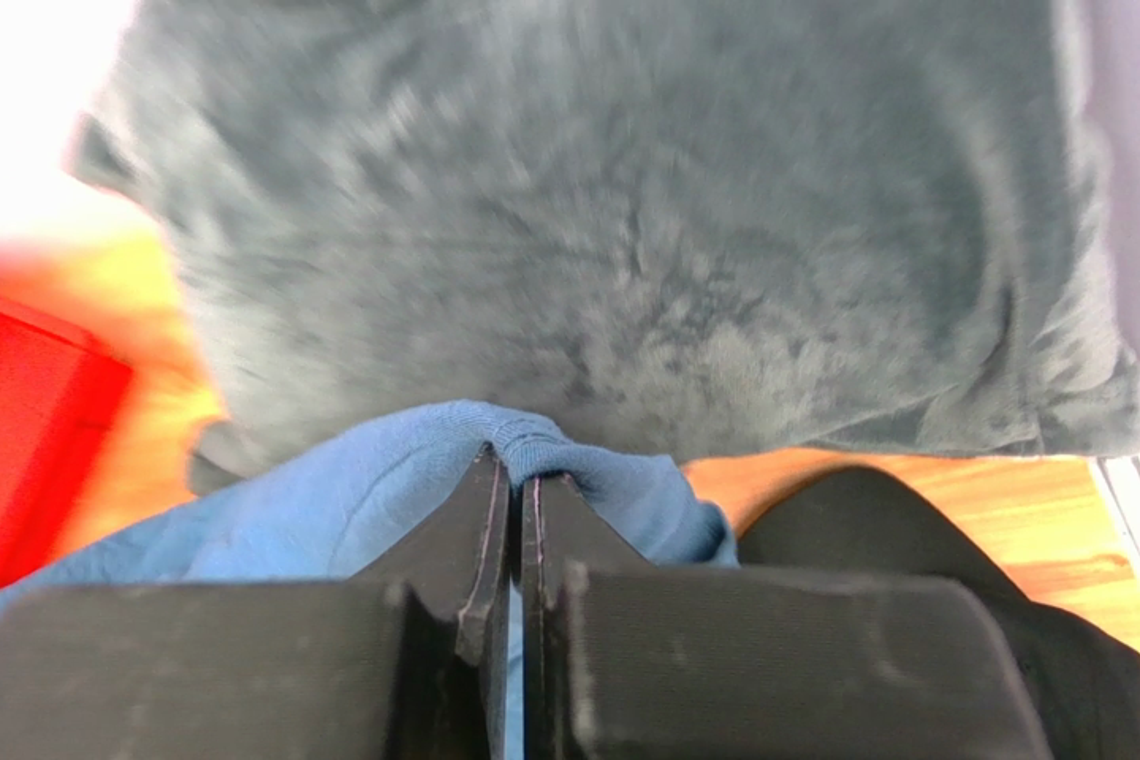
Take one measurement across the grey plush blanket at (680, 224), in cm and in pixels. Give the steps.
Physical size ~ 54.5 cm
Endpoints: (169, 244), (1100, 209)
Size in the image = sqrt((1100 - 169)**2 + (244 - 209)**2) = 932 px
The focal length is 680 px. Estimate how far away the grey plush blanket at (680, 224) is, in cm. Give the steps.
Depth = focal length * physical size / size in the image = 680 * 54.5 / 932 = 39.8 cm
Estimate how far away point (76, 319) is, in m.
0.672
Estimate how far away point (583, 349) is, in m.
0.427
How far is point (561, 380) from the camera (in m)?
0.437
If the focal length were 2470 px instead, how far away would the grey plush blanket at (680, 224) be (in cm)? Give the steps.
Depth = focal length * physical size / size in the image = 2470 * 54.5 / 932 = 144.4 cm
